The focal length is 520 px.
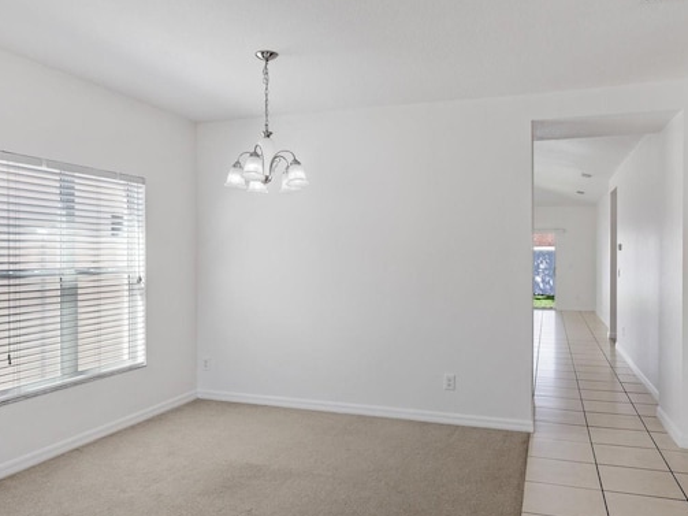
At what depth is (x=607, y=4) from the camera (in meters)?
2.55

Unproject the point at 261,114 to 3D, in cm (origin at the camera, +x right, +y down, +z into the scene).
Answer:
(-72, -126, 463)

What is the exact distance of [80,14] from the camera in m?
2.70

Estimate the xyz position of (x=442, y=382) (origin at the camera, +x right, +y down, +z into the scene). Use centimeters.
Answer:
(79, 100, 419)

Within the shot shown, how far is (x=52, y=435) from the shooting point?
3.52m

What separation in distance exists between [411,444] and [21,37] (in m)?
3.51

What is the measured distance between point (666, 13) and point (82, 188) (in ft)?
12.3

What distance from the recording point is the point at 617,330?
7494 mm

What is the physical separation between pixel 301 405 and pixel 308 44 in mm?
2957

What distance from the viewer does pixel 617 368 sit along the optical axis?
5973mm

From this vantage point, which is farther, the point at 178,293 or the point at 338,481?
the point at 178,293

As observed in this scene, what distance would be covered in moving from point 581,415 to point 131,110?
4400mm

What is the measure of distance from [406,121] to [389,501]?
2850 millimetres

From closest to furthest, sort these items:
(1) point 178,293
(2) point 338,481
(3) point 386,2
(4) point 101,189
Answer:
(3) point 386,2 < (2) point 338,481 < (4) point 101,189 < (1) point 178,293

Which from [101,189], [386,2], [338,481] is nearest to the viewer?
[386,2]

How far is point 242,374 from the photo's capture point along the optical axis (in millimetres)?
4811

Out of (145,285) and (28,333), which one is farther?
(145,285)

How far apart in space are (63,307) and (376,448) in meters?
2.35

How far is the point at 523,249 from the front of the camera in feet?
13.1

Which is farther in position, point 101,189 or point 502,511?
point 101,189

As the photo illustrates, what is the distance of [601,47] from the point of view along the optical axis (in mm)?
3060

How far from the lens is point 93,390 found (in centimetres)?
385

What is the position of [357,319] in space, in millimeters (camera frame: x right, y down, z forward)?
(118, 521, 4436)
